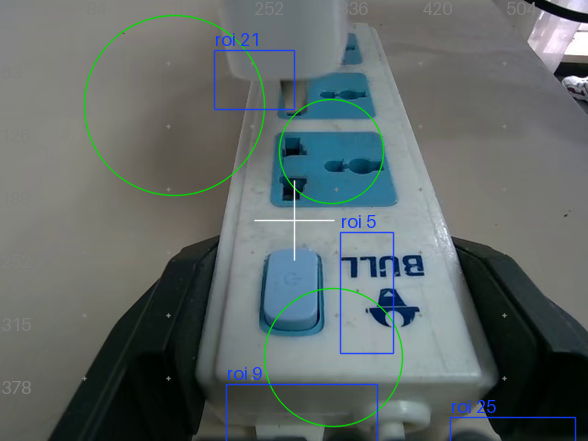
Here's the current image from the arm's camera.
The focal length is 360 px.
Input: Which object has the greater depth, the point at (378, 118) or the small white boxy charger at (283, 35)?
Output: the point at (378, 118)
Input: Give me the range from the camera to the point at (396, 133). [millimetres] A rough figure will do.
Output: 112 mm
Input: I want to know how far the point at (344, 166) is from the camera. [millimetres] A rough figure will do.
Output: 101 mm
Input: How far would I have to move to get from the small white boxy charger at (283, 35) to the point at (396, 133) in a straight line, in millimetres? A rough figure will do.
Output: 62 mm
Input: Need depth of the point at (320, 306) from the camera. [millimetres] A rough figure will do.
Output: 72 mm
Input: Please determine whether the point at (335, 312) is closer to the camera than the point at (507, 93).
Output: yes
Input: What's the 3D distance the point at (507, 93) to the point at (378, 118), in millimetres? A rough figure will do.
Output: 116 mm
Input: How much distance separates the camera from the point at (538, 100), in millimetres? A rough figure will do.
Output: 185 mm
